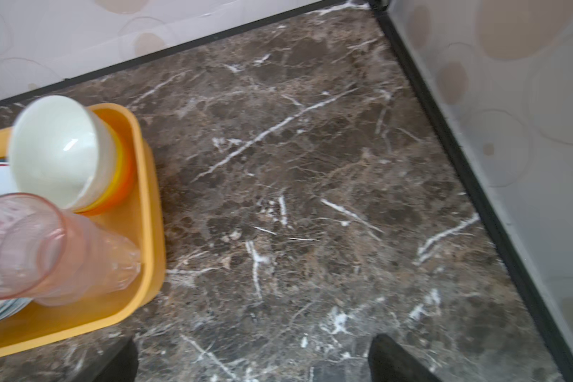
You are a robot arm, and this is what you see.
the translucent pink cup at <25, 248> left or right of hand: Left.
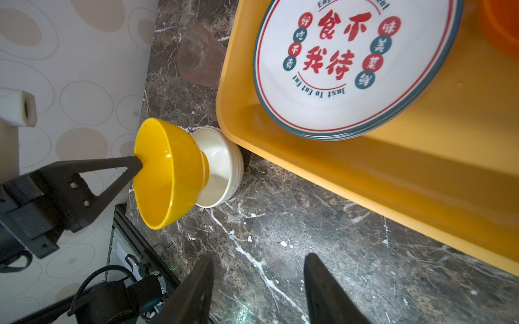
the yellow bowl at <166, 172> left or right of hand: Left.
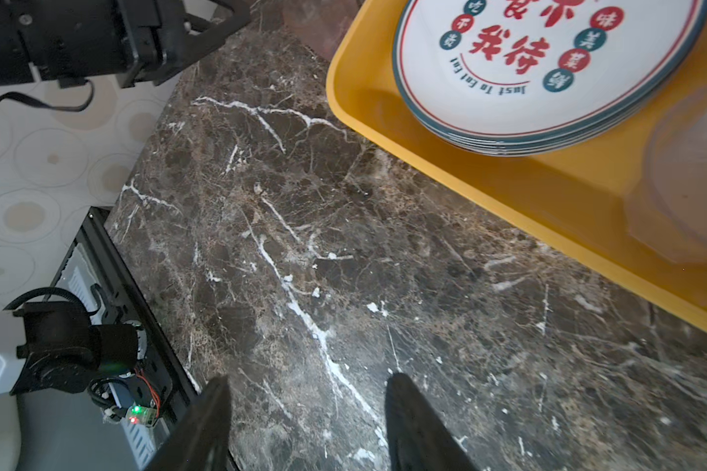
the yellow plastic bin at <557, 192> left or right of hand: Right.
